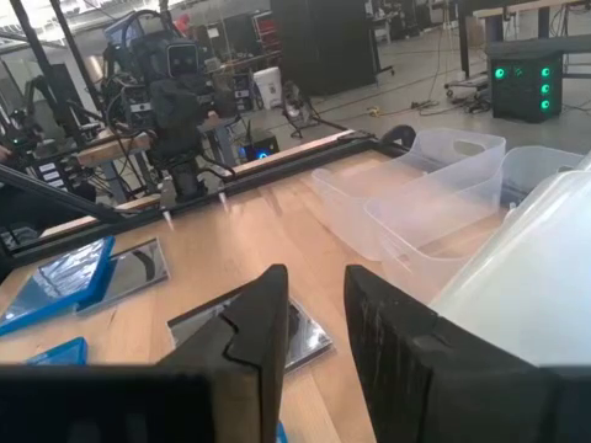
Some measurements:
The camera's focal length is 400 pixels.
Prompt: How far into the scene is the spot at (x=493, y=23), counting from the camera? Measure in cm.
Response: 391.3 cm

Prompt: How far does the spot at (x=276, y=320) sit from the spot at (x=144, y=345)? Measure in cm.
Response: 37.2 cm

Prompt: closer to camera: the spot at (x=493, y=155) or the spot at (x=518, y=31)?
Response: The spot at (x=493, y=155)

